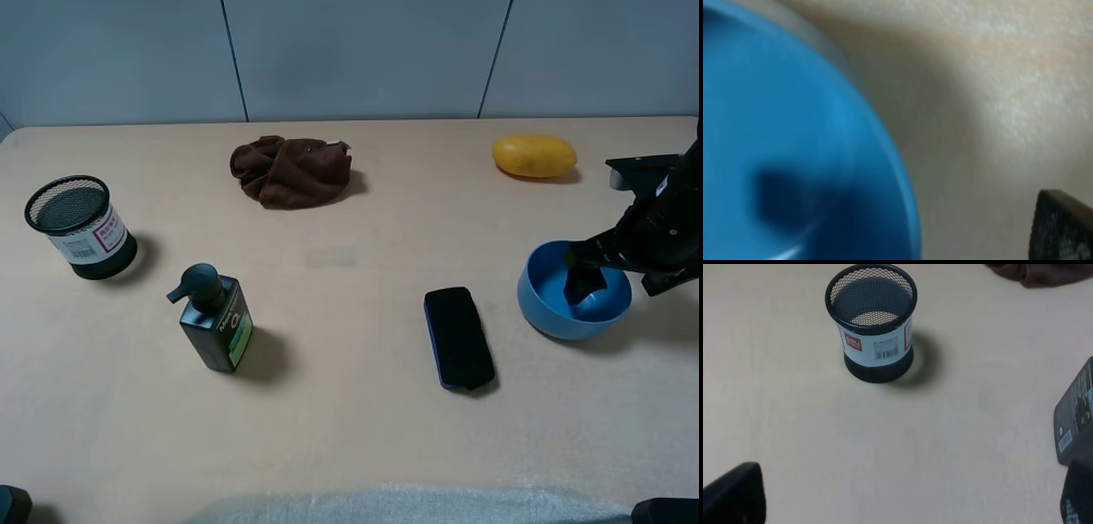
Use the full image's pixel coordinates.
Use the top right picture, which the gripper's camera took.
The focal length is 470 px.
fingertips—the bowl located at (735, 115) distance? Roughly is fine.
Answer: 5 centimeters
